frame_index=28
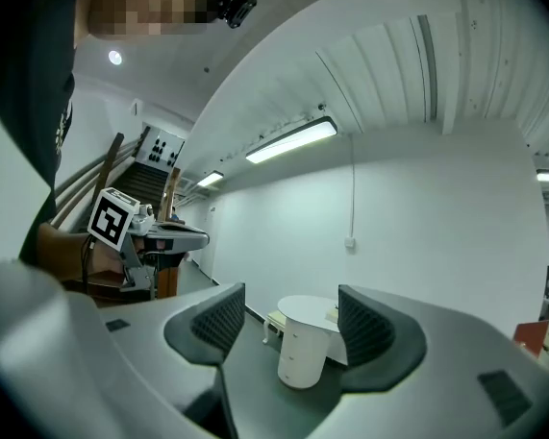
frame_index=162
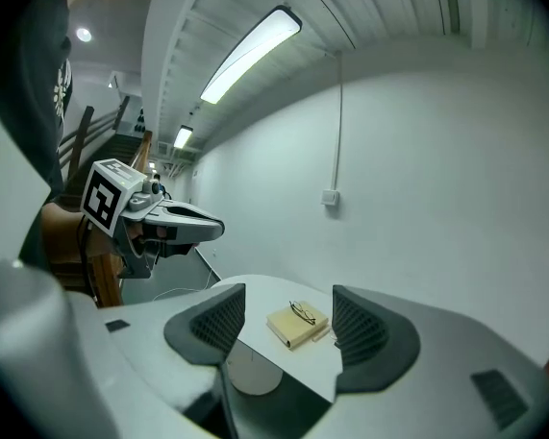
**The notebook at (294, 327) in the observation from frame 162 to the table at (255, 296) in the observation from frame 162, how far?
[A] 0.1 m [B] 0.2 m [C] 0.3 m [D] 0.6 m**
C

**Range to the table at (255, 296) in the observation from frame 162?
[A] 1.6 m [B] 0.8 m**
B

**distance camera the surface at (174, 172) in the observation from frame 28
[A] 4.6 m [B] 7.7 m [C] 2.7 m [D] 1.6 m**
C

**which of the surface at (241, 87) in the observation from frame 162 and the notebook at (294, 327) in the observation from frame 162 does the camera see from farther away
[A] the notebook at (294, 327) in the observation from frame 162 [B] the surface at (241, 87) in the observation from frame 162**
B

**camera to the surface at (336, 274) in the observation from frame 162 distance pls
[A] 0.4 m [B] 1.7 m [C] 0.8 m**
C

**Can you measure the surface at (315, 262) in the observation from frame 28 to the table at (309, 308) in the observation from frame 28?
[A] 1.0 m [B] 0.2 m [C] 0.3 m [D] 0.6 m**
D

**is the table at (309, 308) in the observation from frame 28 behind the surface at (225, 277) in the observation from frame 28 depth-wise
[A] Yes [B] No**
B

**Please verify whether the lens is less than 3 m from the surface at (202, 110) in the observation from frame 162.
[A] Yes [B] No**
A

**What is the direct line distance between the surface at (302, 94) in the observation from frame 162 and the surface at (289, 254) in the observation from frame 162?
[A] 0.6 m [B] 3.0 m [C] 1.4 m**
C

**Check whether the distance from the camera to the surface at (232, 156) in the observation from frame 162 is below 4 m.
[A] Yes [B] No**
A

